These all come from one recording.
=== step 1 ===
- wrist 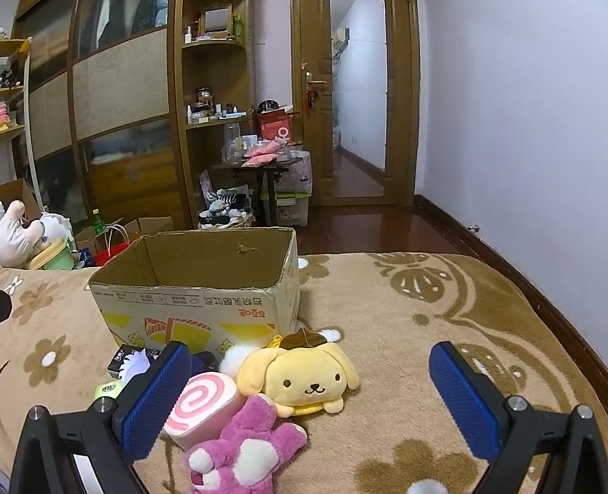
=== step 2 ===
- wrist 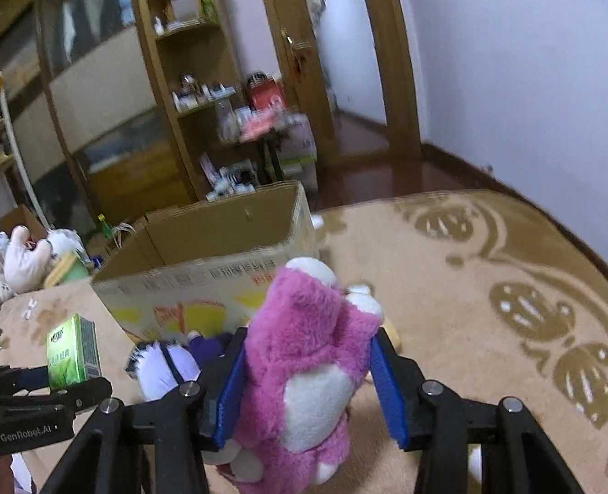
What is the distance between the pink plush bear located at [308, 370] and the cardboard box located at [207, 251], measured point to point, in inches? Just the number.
12.5
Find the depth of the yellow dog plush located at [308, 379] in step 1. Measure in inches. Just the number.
8.8
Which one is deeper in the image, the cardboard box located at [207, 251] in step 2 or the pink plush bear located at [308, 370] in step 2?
cardboard box
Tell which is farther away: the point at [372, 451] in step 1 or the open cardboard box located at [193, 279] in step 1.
open cardboard box located at [193, 279] in step 1
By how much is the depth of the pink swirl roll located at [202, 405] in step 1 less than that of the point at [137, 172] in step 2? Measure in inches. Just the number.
45.1
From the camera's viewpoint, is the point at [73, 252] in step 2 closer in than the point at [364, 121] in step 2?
Yes
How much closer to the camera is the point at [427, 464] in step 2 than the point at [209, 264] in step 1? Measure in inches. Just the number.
14.0
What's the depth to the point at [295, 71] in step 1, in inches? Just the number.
64.3
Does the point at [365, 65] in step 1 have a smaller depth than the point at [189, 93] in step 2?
No
